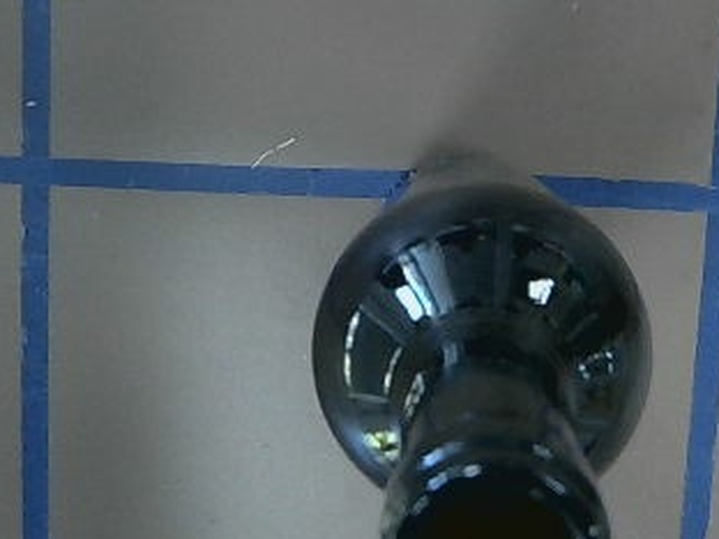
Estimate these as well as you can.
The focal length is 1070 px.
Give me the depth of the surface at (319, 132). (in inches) Roughly 14.6in
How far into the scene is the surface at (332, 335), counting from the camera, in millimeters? Roughly 217mm
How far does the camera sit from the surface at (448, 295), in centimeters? Roughly 20.3cm
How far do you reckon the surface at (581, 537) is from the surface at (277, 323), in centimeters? Roughly 26.1cm
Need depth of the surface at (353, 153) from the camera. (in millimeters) Roughly 371mm
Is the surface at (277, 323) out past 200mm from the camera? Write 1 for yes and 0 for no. 1
